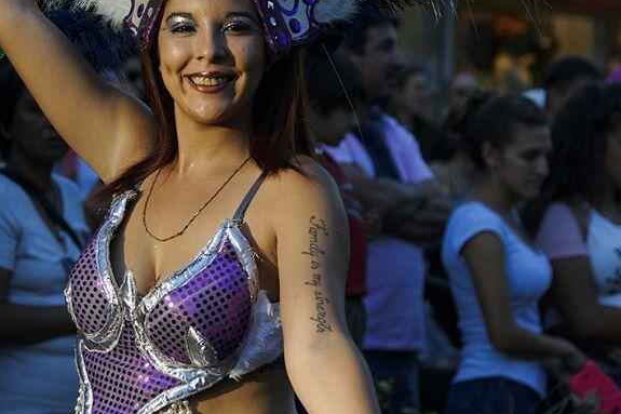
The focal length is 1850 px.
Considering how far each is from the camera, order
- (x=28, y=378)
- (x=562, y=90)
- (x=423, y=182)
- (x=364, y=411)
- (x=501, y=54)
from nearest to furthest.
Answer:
(x=364, y=411) → (x=28, y=378) → (x=423, y=182) → (x=562, y=90) → (x=501, y=54)

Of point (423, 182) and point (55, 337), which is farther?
point (423, 182)

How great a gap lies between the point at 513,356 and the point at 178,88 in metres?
2.85

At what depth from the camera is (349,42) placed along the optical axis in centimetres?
731

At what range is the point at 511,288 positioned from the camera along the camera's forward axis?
6.20 meters

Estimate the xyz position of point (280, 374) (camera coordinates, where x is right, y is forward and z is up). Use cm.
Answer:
(-6, 364, -33)

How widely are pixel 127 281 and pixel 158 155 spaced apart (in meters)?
0.34

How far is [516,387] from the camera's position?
623 cm

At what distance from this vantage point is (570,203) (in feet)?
21.3

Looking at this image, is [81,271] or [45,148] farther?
[45,148]

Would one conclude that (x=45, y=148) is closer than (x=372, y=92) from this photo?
Yes

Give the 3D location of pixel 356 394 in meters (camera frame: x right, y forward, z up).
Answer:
(0.08, 3.31, -0.33)

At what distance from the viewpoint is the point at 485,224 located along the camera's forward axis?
6209 millimetres

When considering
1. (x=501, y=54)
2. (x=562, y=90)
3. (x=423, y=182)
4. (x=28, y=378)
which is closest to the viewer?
(x=28, y=378)

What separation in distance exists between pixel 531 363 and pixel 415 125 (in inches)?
173

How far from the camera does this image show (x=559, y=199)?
21.3ft

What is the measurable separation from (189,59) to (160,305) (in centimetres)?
48

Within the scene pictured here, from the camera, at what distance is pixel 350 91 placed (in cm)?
644

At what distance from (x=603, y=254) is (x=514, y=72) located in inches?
421

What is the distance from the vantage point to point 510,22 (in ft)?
58.1

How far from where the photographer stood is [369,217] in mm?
7023

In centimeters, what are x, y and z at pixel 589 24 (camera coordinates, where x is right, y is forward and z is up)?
(284, 1911, 186)

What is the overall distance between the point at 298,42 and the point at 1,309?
216cm
